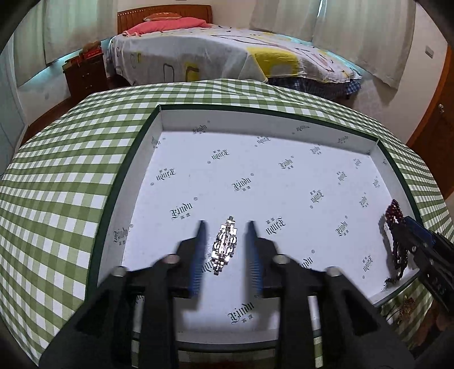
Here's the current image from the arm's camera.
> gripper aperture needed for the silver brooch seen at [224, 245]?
1.6 centimetres
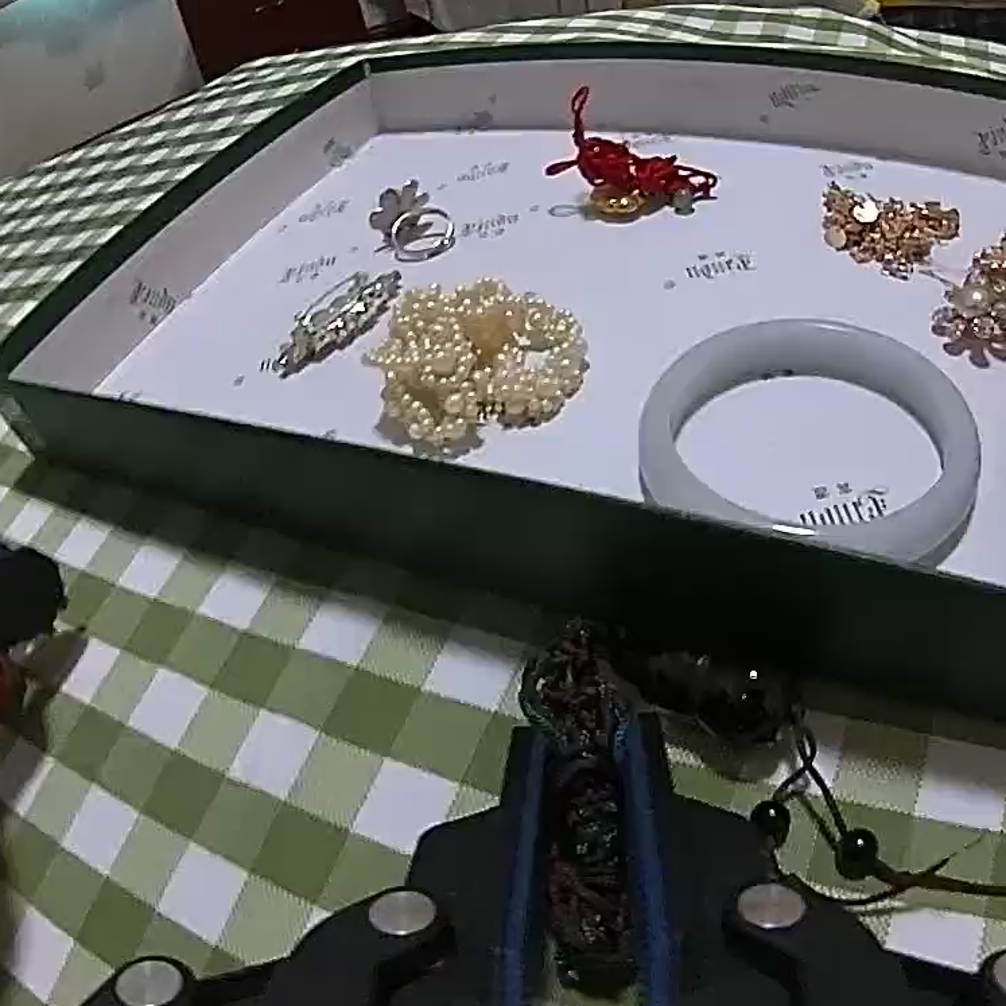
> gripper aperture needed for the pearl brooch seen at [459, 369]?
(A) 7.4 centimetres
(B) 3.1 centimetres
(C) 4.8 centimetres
C
